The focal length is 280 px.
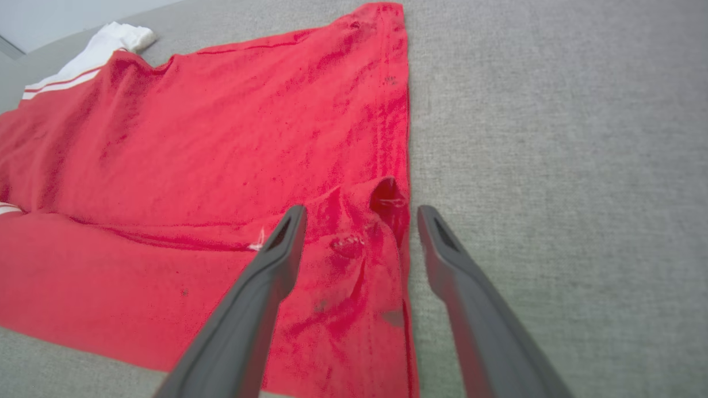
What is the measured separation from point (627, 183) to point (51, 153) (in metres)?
0.383

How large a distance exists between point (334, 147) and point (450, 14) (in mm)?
136

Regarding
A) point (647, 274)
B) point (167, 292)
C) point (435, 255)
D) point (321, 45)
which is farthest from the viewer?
point (321, 45)

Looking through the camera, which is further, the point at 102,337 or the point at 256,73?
the point at 256,73

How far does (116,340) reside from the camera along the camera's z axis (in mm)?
150

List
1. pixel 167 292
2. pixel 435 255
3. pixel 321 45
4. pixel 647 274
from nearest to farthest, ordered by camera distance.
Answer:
pixel 435 255 → pixel 647 274 → pixel 167 292 → pixel 321 45

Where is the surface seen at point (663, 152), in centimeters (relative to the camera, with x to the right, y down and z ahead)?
(14.6, -2.2, 12.4)

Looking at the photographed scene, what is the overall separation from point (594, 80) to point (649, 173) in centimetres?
6.0

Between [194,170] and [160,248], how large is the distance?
2.03 inches

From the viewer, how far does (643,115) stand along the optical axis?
0.133m

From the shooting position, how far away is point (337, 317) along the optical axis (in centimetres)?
12.4

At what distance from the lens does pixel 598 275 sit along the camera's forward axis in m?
0.110

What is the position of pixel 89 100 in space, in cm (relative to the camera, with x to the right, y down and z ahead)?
(-23.5, -8.8, 24.2)

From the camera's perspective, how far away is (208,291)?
14.2 cm

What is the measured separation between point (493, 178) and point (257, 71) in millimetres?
182

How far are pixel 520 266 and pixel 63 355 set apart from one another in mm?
255

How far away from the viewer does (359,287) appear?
0.124m

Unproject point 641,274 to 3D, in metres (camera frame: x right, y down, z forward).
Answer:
(0.116, 0.031, 0.107)

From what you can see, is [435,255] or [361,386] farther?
[361,386]

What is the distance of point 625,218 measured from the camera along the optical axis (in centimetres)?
11.6

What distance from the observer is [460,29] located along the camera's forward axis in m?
0.186

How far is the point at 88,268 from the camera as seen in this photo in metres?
0.166

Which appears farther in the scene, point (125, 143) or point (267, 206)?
point (125, 143)
